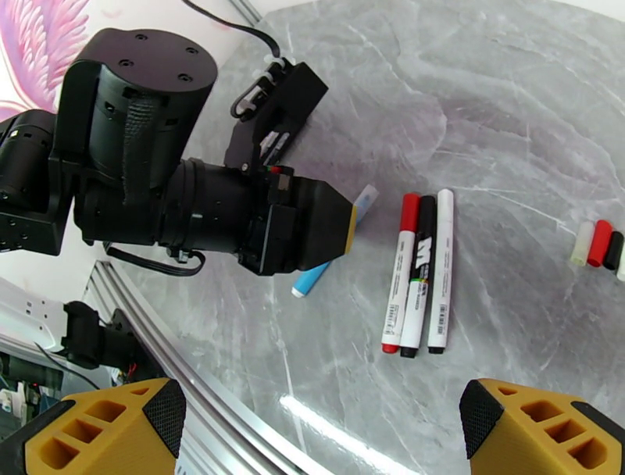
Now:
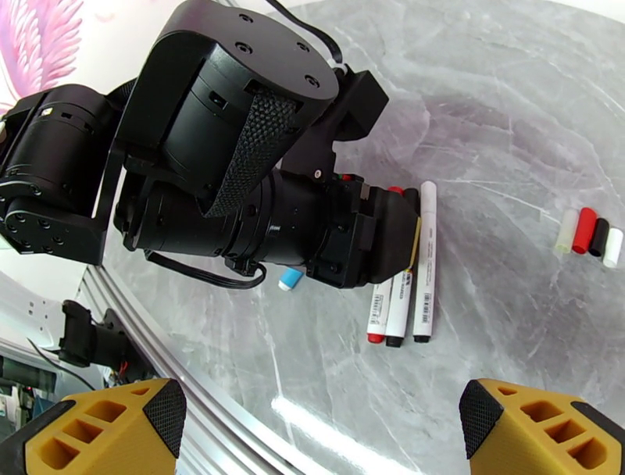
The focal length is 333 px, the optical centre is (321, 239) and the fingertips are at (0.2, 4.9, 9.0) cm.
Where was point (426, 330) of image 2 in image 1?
[441, 341]
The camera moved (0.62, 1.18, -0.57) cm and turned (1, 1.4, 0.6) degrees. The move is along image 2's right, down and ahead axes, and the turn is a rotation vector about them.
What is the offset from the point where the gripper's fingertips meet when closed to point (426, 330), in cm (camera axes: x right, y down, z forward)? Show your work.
Same point in image 1: (441, 341)
Lens distortion: too large to triangulate
Estimated depth ≈ 24.7 cm
Right of the camera ≈ 8.4 cm
Down from the camera ≈ 7.2 cm
From the fingertips = (right, down, depth) - fingertips = (8.4, 7.2, 24.7) - (0.2, 4.9, 9.0) = (8.2, 2.3, 15.7) cm
Between the fingers? no
